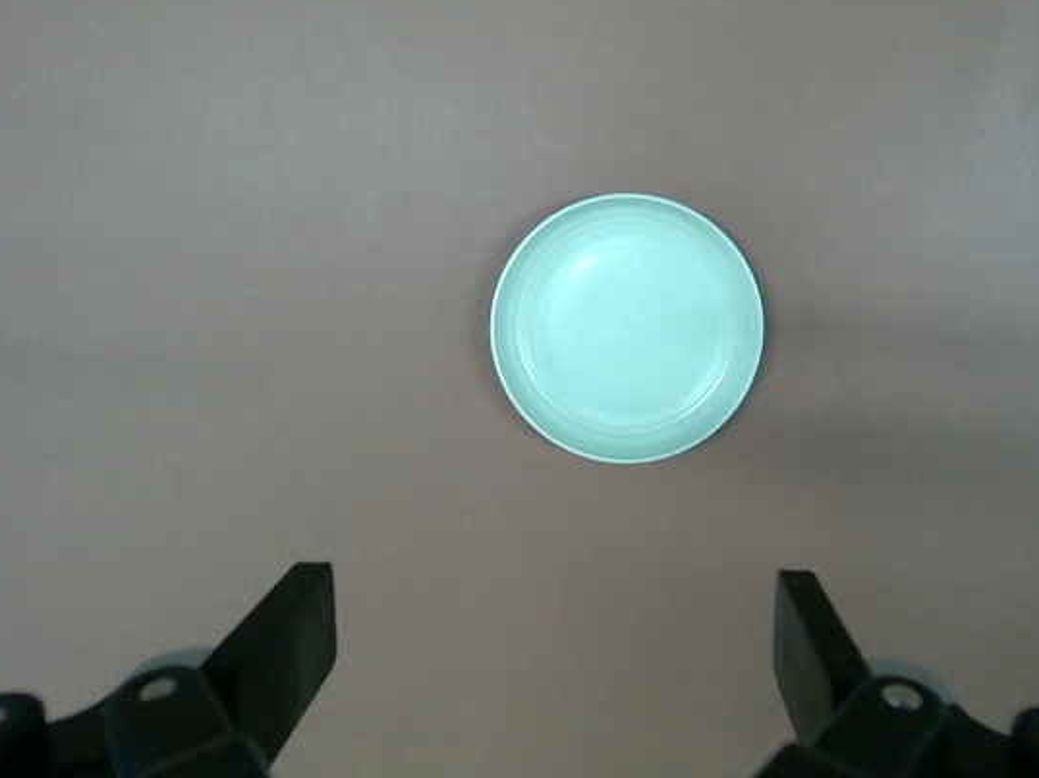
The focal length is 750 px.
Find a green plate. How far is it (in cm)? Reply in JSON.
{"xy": [626, 305], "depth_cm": 56.6}
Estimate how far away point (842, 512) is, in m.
0.592
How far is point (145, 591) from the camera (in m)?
0.607
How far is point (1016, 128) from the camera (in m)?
0.551
